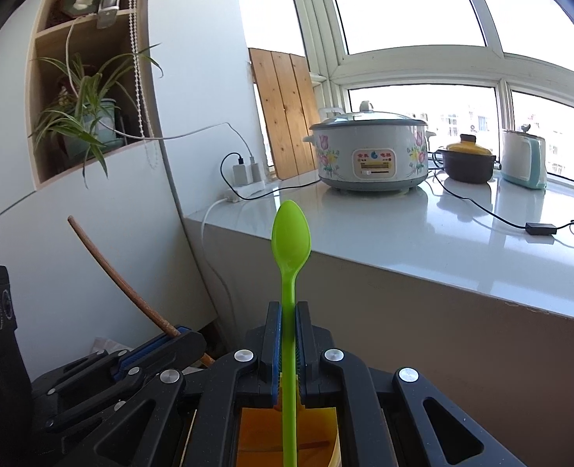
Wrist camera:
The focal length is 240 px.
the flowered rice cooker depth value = 40 cm
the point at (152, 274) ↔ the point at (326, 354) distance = 54 cm
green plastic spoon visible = yes
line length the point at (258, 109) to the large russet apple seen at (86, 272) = not in frame
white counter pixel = (449, 244)
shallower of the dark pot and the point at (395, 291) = the point at (395, 291)
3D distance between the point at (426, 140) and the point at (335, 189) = 24 cm
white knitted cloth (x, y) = not in the image
